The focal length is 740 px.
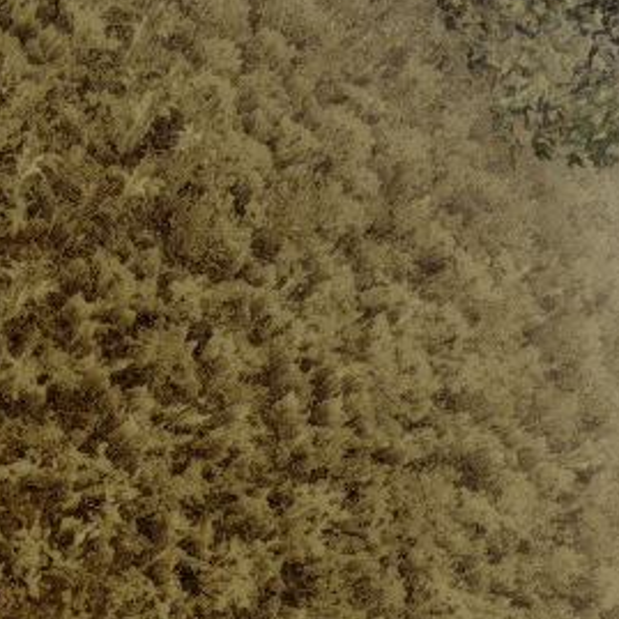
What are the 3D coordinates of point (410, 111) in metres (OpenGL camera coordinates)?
(1.17, 2.42, -9.73)

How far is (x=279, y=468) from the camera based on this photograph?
6.35m

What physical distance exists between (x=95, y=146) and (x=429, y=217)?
4.53m

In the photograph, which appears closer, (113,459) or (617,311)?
(113,459)

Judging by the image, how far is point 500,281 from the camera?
939cm

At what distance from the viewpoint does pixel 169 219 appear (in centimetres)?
626

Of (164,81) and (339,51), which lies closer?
(164,81)

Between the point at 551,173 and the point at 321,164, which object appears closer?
the point at 321,164

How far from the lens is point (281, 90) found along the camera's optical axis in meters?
8.50

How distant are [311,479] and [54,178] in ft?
11.2

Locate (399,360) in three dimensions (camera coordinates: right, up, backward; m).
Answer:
(0.82, -0.52, -7.40)

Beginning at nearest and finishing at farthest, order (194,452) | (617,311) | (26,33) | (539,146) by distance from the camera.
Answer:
(194,452) < (26,33) < (539,146) < (617,311)

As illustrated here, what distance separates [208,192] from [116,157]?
2.98ft

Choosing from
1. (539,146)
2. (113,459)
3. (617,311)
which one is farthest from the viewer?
(617,311)

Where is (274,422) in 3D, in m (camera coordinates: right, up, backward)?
(-0.33, -1.01, -6.49)

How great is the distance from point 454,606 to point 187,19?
6.31 m

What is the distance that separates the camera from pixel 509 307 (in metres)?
9.26

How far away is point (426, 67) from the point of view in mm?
9812

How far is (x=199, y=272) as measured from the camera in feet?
22.2

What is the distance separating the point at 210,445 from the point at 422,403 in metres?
2.42

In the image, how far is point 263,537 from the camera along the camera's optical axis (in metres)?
5.80

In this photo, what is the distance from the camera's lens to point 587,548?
8117 millimetres

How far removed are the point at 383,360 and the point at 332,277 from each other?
118cm
